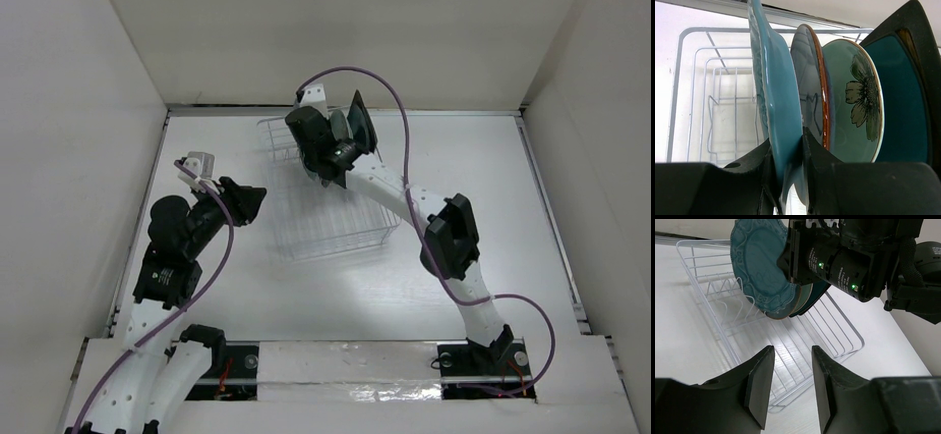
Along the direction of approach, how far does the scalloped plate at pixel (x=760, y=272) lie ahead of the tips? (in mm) 258 millimetres.
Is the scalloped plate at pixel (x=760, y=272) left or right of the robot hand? Left.
